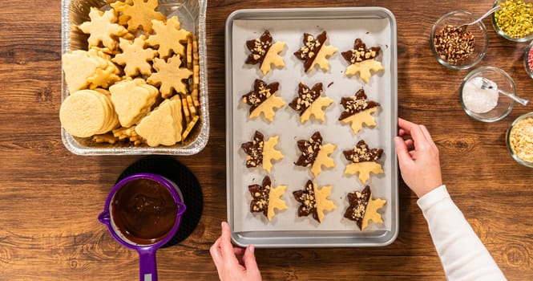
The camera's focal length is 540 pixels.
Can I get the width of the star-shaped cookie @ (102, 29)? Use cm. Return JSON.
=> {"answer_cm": 7.0}
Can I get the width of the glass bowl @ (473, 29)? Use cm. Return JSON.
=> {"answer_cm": 11.2}
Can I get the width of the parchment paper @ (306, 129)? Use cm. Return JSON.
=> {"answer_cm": 31.1}
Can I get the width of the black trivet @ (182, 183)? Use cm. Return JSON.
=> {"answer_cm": 16.0}
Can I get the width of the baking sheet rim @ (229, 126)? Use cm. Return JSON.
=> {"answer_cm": 32.6}
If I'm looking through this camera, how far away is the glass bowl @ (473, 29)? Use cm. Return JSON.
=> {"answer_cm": 105.3}
